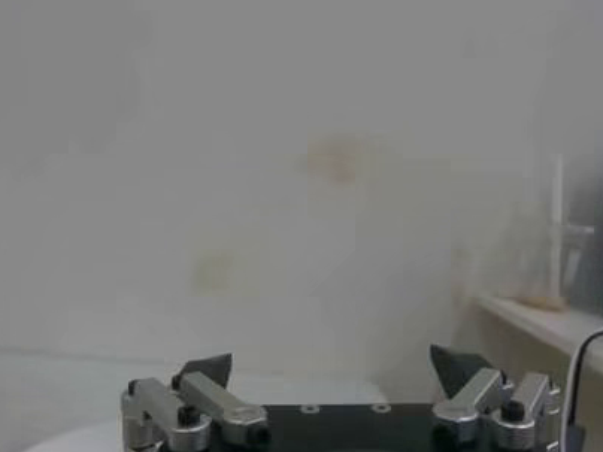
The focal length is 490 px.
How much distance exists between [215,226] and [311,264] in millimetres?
145

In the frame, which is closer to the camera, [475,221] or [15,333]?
[15,333]

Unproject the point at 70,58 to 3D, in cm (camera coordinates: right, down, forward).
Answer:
(-29.1, -21.1, 63.3)

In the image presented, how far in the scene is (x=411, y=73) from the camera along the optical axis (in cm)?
69.4

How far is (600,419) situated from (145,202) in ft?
2.50

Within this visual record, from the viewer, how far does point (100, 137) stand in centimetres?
64.5

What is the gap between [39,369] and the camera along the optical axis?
613mm

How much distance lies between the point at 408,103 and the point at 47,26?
1.577ft

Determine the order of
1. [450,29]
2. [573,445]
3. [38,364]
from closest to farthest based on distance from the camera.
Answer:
[573,445] → [38,364] → [450,29]

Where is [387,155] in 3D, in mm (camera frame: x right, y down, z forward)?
(122, -99, 701)

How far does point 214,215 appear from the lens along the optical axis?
2.217 ft

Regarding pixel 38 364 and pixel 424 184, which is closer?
pixel 38 364

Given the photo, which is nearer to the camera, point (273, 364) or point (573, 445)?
point (573, 445)

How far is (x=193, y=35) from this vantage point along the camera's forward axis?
0.65 meters

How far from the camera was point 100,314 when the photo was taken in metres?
0.67

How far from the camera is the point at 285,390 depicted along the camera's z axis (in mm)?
661

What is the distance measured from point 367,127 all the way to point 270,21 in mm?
190

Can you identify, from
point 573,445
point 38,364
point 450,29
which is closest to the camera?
point 573,445

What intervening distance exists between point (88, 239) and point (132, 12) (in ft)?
0.97

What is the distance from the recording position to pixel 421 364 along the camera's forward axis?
74.6cm

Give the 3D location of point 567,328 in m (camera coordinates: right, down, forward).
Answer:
(0.324, 0.125, 0.582)

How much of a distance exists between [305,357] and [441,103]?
1.363 ft

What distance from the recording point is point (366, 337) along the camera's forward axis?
2.390ft
